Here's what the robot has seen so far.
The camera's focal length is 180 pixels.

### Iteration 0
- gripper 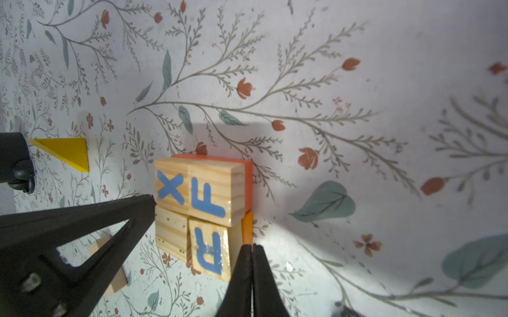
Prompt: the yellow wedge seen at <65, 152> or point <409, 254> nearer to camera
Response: point <409, 254>

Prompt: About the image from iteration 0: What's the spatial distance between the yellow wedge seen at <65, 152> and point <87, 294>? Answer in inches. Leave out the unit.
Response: 6.9

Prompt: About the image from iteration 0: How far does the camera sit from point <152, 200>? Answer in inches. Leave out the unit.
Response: 5.2


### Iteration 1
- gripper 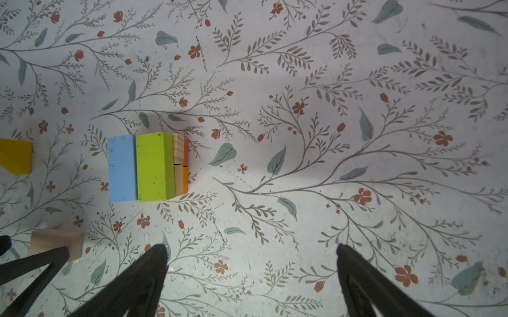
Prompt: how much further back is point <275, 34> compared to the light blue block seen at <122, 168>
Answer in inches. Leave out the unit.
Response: 1.3

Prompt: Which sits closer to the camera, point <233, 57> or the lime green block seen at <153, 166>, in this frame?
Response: lime green block seen at <153, 166>

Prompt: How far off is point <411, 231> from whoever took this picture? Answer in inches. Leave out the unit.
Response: 6.6


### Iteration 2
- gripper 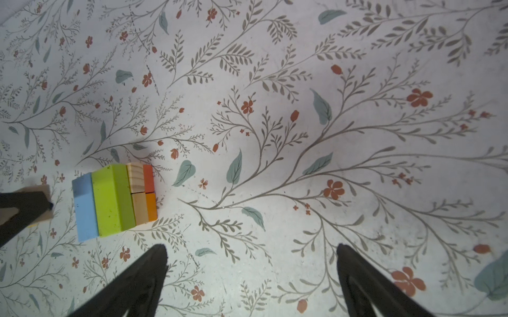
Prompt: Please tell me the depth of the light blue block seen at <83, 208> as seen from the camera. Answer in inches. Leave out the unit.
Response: 7.0

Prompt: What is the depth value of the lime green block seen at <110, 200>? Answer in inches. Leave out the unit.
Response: 6.5


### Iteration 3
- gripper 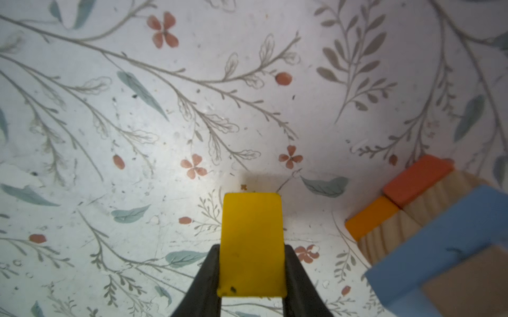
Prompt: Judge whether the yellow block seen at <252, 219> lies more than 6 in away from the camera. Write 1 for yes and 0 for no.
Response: 0

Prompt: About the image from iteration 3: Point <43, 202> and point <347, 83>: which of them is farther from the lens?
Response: point <43, 202>

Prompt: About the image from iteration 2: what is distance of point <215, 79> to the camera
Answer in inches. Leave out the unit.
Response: 7.6

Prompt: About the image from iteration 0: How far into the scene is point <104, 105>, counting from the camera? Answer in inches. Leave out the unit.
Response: 7.5

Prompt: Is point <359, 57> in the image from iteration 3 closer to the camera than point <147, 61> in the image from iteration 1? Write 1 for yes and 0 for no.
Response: 1

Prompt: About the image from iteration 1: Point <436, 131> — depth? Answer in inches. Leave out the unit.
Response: 6.7

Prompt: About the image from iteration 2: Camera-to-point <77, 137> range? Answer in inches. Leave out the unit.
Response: 10.2

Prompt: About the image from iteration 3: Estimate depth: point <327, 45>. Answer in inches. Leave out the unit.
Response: 3.2

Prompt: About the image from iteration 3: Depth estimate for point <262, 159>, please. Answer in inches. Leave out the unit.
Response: 3.9

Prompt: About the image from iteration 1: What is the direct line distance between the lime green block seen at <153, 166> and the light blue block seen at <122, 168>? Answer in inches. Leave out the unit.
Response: 1.3

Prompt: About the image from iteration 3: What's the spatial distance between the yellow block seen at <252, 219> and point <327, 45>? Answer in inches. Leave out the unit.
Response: 3.3

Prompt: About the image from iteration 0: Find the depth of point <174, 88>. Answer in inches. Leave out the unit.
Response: 5.5

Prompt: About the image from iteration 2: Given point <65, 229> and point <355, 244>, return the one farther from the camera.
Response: point <65, 229>

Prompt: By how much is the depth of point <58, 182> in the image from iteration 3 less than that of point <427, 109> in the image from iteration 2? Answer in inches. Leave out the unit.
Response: 1.1

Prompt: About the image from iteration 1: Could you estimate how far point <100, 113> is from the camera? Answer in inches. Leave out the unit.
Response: 9.2

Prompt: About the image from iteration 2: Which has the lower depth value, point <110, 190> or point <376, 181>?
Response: point <376, 181>

